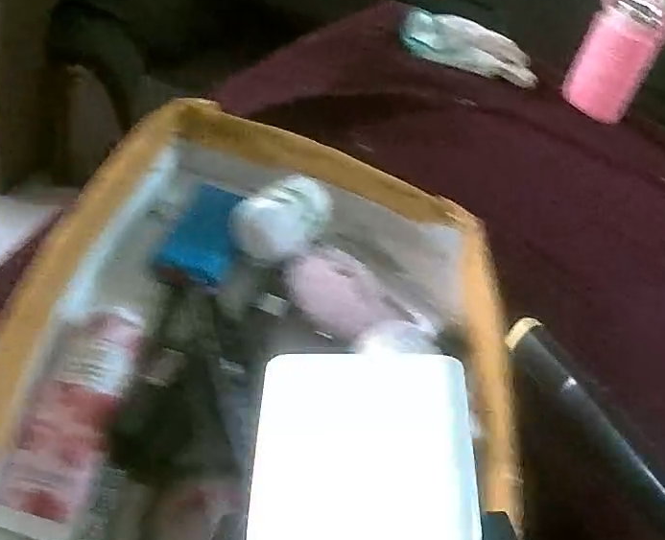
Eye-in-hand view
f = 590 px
Of the spot at pixel 346,302 and the spot at pixel 500,492, the one nearer the lens is the spot at pixel 500,492.
The range from the camera to the spot at pixel 64,95 is 1.308 m.
The estimated distance from the spot at pixel 514,11 to the spot at pixel 43,246 is 1.526 m.
From the spot at pixel 342,117 to the spot at pixel 5,262 it is 0.290 m.
The spot at pixel 43,246 lies at roughly 0.286 m from the camera.
Seen from the camera, of the spot at pixel 514,11 and the spot at pixel 5,262 the further one is the spot at pixel 514,11.
A string stretched from the spot at pixel 64,95 to the spot at pixel 500,492 would measure 1.421 m.
